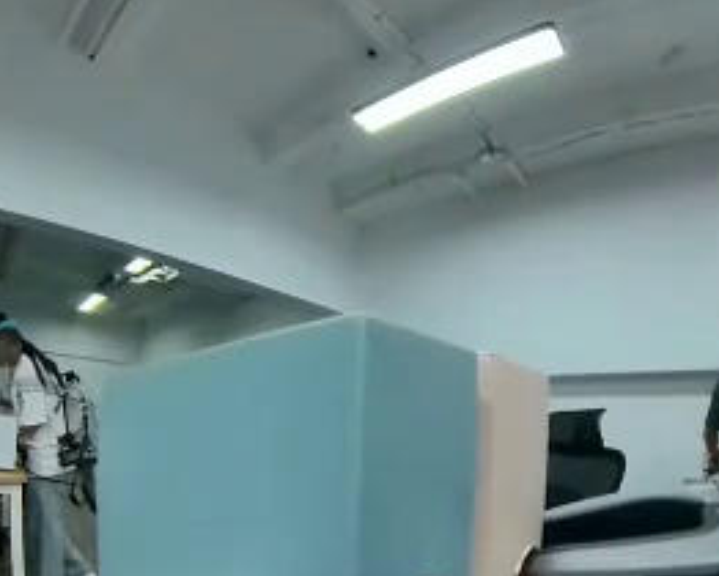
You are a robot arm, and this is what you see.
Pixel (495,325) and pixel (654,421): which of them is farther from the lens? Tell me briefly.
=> Farther: pixel (495,325)
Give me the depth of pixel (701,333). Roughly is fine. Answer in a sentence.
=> The camera is 7 ft from pixel (701,333).
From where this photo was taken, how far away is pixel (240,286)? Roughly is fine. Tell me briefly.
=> Approximately 10 ft.
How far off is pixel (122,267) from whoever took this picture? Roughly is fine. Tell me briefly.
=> About 15 ft from the camera.
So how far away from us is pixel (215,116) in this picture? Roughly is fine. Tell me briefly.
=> 10 ft.
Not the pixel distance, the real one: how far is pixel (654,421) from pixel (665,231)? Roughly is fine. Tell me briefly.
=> Estimated: 4 ft.
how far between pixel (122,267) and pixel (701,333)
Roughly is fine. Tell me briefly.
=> Somewhere around 18 ft.
